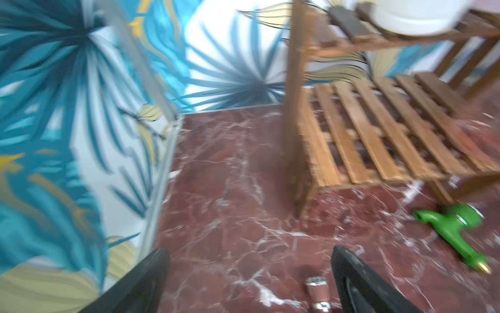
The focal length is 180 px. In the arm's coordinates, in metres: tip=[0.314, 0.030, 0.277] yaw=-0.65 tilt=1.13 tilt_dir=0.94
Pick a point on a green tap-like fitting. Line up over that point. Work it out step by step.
Green tap-like fitting: at (447, 224)
Where the gripper would land: (257, 286)
Offset right in the image ≈ 0.344 m
Offset up in the image ≈ 0.082 m
Image right, in the arm's axes = (cos(yaw), sin(yaw)) = (cos(-0.65), sin(-0.65)) = (0.796, -0.605)
Image up, in the arm's axes = (-sin(yaw), cos(yaw)) = (0.605, 0.796)
Move = offset right × image right + offset up × image up = 0.344 × (0.796, -0.605) + 0.082 × (0.605, 0.796) = (0.323, -0.143) m
New position = tip + move = (0.314, 0.030) + (0.323, -0.143) = (0.637, -0.113) m
Length of the move = √(0.323² + (-0.143)²) = 0.353 m
Already lined up (within 0.02 m)? 0.353 ≥ 0.02, so no
